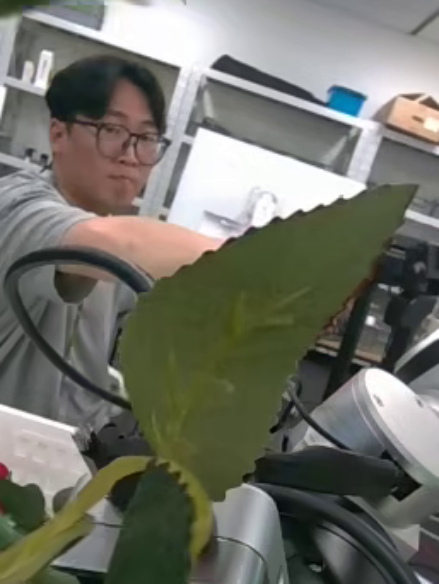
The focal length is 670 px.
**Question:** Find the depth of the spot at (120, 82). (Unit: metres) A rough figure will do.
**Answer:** I'd estimate 1.1 m.

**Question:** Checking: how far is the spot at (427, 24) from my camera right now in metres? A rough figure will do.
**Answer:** Depth: 5.9 m.

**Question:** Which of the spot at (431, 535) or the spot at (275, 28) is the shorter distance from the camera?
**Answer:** That's the spot at (431, 535).

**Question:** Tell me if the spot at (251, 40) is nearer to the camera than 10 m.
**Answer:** yes

